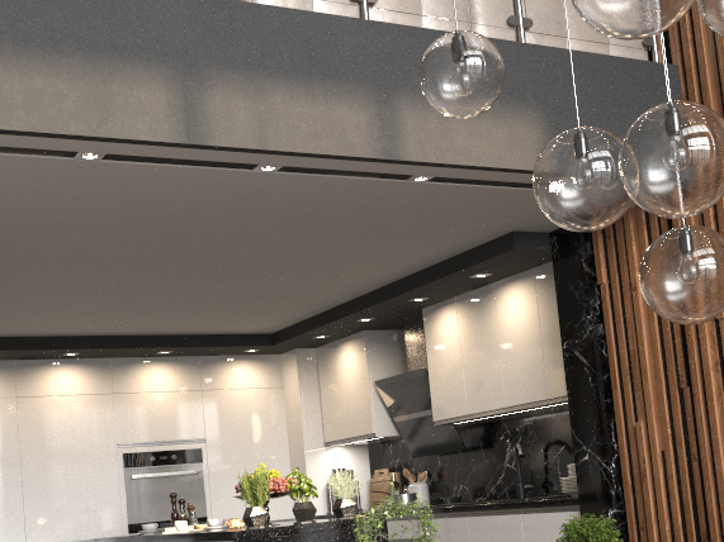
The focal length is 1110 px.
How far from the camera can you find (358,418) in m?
8.64

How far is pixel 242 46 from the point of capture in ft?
14.7

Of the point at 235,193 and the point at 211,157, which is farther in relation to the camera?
the point at 235,193

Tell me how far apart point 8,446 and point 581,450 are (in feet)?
14.7

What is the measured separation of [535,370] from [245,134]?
2975 millimetres

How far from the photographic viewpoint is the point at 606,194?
2483 mm

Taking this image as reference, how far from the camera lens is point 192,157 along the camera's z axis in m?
4.42

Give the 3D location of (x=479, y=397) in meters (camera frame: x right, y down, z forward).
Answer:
(0.77, 0.82, 7.20)

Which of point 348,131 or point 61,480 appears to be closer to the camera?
point 348,131

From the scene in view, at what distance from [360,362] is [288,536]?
295 centimetres

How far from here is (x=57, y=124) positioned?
13.2 feet

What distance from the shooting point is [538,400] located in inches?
262

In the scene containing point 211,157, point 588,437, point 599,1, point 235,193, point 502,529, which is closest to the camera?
point 599,1

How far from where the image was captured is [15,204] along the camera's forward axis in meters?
4.82

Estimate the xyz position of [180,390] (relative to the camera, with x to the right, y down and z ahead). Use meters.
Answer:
(-1.47, 0.98, 8.98)

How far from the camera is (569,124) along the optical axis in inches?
205

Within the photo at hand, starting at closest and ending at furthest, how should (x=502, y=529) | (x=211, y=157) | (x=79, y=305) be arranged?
(x=211, y=157) < (x=502, y=529) < (x=79, y=305)

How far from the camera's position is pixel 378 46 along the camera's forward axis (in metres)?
4.78

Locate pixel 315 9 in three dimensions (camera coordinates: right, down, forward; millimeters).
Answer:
(-196, -1090, 4815)

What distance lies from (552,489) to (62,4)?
4.50 meters

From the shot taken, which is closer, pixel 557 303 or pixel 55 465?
pixel 557 303

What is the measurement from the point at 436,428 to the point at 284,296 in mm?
1544

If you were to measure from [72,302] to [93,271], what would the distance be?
0.86 m
